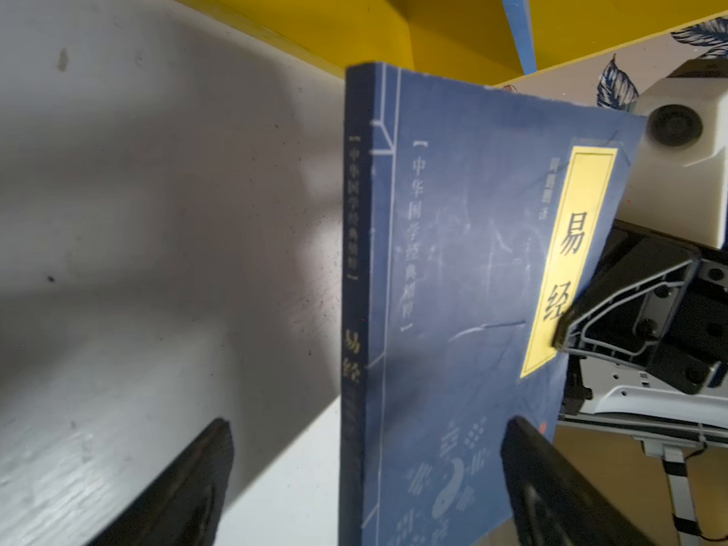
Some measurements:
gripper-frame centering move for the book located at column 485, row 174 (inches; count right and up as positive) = 1.4, 2.4
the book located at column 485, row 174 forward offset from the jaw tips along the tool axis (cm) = 3.2
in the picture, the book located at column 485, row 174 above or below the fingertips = above
